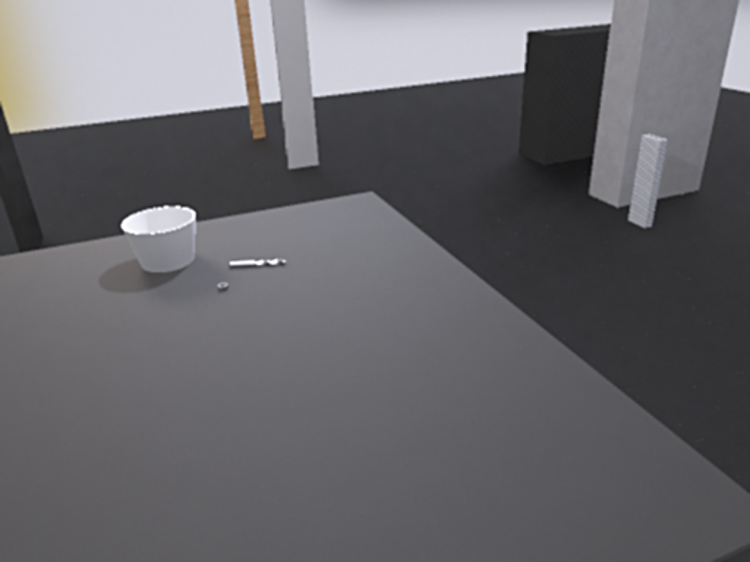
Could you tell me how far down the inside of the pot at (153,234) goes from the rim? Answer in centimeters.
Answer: 6.4
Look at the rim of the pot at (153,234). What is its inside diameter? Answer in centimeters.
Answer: 10.6
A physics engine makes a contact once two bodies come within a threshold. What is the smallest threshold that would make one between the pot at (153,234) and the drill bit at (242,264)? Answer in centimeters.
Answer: 6.7
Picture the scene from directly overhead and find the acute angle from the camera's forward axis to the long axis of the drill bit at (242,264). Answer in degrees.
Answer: 89
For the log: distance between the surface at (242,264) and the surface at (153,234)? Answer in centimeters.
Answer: 13.7
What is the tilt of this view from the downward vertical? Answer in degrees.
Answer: 62
